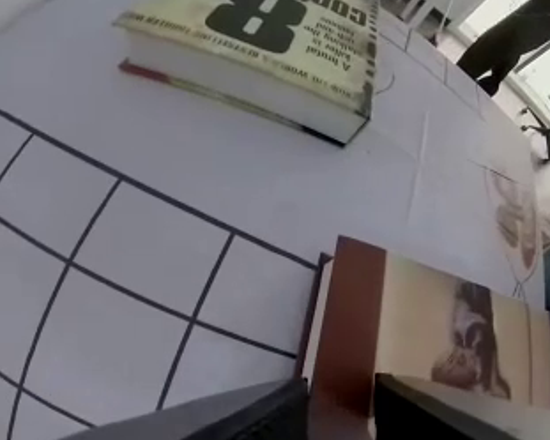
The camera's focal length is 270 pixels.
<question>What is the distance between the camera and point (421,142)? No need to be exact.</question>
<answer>about 23 centimeters</answer>
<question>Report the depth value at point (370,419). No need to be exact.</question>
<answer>about 9 centimeters</answer>
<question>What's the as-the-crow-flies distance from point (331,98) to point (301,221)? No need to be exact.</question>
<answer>about 8 centimeters</answer>
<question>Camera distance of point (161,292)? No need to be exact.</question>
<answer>about 13 centimeters</answer>
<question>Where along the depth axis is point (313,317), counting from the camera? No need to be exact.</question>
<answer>about 14 centimeters</answer>
